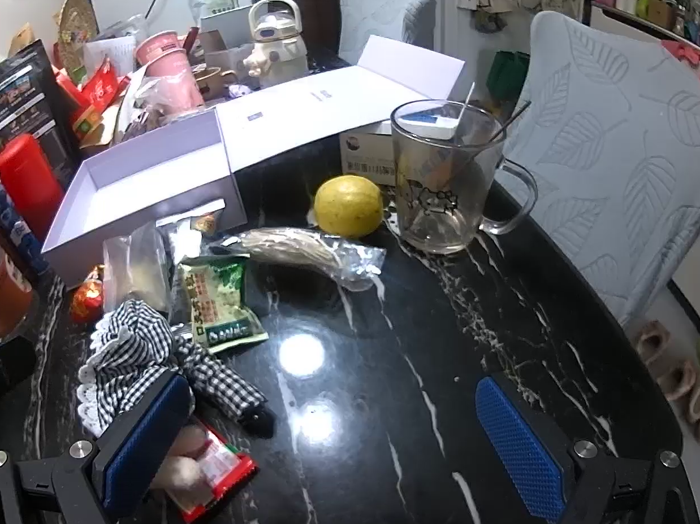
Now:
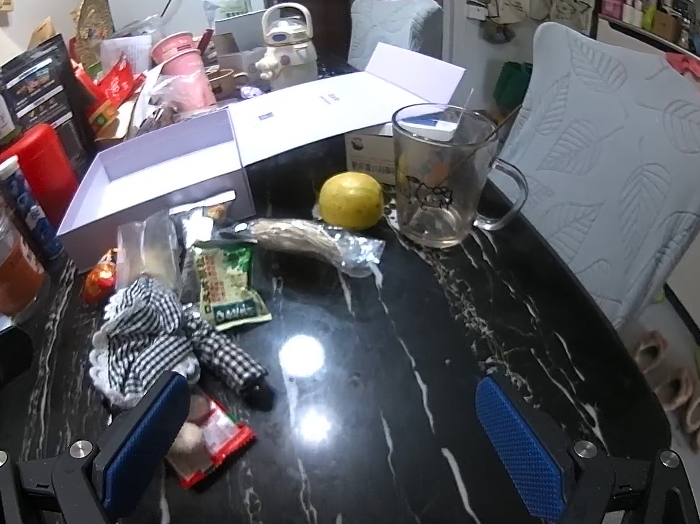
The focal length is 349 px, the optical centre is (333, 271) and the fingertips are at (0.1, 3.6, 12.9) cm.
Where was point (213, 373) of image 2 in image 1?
[209, 401]
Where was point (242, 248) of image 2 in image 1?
[233, 263]
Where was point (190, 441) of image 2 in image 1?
[189, 478]
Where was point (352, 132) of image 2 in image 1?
[347, 131]
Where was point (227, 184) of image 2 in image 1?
[216, 192]
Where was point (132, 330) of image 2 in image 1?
[119, 362]
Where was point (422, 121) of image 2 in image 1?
[421, 117]
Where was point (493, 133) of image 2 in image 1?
[500, 132]
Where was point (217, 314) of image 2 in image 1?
[210, 336]
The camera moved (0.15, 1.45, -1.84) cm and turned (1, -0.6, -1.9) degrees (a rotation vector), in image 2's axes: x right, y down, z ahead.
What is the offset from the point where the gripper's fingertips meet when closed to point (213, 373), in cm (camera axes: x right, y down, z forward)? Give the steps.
In image 1: (209, 401)
Lens distortion: too large to triangulate
Depth ~ 23.5 cm
Right of the camera ~ -8.7 cm
Down from the camera ~ 7.4 cm
From the fingertips = (right, down, depth) - fingertips = (-8.7, 7.4, 23.5) - (0.1, 3.6, 12.9) = (-8.8, 3.8, 10.6) cm
If I closed now, would that point be between the fingertips? no
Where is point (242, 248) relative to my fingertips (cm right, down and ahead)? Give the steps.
In image 1: (233, 263)
Lens distortion: small
With the camera's turn undone = (233, 263) rotated by (-1, 0.6, 1.9) degrees = (237, 266)
Parallax in y = 266 - 248 = 18 px
Pixels from centre = 266 - 271 = -5 px
Depth = (focal length * move down - pixels from centre * move ahead) / parallax = (349 * 1.45 - (-5) * (-1.84)) / 18 = (506.05 - 9.2) / 18 = 496.85 / 18 = 27.6 cm
Right of the camera ~ -7.4 cm
Down from the camera ~ -1.9 cm
From the fingertips = (right, down, depth) - fingertips = (-7.4, -1.9, 27.6) - (0.1, 3.6, 12.9) = (-7.5, -5.5, 14.7) cm
If I closed now, would that point be between the fingertips? no
